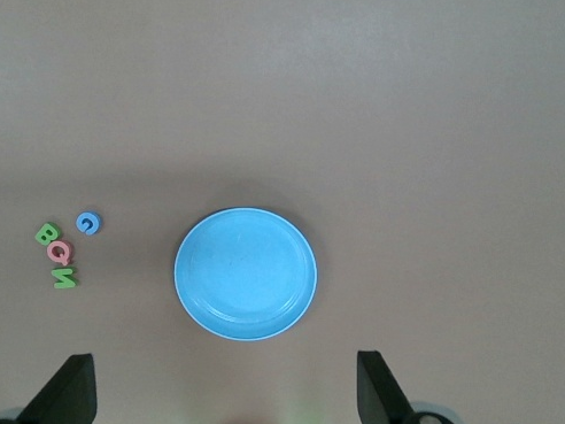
Give the pixel coordinates of a blue plate.
Answer:
(246, 275)
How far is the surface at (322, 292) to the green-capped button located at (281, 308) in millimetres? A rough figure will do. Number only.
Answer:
not visible
